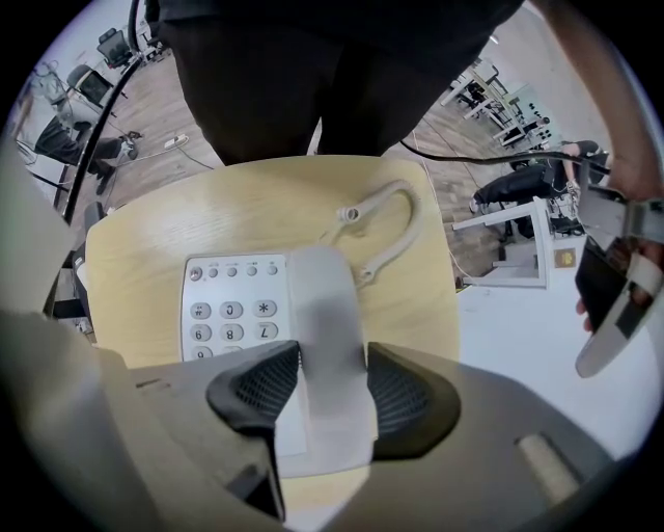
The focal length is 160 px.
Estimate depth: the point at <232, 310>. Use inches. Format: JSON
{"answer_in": 4.7}
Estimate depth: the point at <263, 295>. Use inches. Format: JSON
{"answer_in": 5.1}
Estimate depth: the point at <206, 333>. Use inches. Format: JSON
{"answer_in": 4.1}
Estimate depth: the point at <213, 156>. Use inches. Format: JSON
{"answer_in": 28.7}
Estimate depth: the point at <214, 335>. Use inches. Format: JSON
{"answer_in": 4.2}
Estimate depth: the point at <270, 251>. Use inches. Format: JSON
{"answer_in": 6.4}
